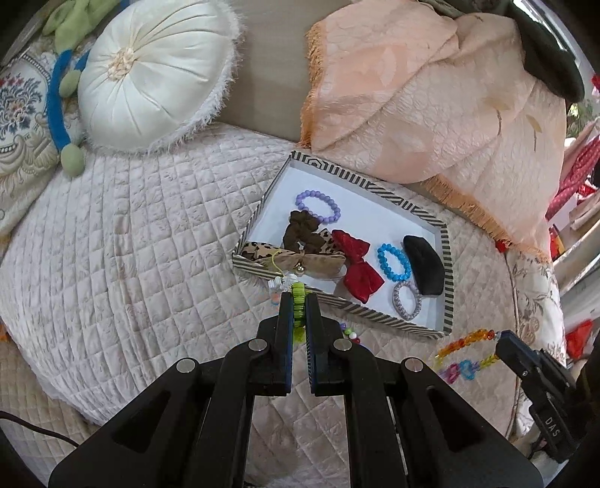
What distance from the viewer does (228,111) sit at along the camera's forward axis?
18.06 inches

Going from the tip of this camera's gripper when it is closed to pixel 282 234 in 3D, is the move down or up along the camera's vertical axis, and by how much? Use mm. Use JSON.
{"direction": "up", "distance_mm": 52}

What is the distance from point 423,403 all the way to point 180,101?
446 millimetres

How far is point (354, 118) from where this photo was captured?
0.375 m

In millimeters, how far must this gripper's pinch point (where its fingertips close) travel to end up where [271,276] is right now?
142

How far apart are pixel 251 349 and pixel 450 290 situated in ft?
1.178

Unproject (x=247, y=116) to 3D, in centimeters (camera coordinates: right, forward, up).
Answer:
(-11.4, 46.7, 29.7)

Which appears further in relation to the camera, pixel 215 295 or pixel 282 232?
pixel 282 232

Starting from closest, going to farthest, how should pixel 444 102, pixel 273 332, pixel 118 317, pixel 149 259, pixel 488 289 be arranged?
pixel 273 332, pixel 118 317, pixel 149 259, pixel 444 102, pixel 488 289

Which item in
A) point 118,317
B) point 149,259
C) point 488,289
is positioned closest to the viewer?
point 118,317

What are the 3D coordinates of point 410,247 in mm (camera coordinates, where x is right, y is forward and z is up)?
(188, 353, -1)

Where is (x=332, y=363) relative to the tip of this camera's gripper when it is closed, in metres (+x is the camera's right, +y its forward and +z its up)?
(0.013, -0.056, -0.006)

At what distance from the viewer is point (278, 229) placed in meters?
0.332

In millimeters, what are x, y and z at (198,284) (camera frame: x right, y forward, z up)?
(-122, 267, -47)

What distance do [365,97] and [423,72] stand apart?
0.475 ft

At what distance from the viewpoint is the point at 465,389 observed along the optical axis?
0.844ft

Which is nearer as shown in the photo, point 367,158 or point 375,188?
point 375,188

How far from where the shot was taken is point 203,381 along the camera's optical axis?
0.063 meters

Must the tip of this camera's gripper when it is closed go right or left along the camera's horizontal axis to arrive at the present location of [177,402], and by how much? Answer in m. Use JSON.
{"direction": "left", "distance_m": 0.034}

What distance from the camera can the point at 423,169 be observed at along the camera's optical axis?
1.318ft

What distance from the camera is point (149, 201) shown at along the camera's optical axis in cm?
30.8

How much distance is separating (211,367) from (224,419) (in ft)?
0.088

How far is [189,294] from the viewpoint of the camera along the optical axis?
0.847 feet

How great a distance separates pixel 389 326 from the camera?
29.4 centimetres

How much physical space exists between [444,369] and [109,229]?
558 millimetres

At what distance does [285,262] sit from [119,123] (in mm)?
389

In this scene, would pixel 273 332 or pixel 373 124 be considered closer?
pixel 273 332
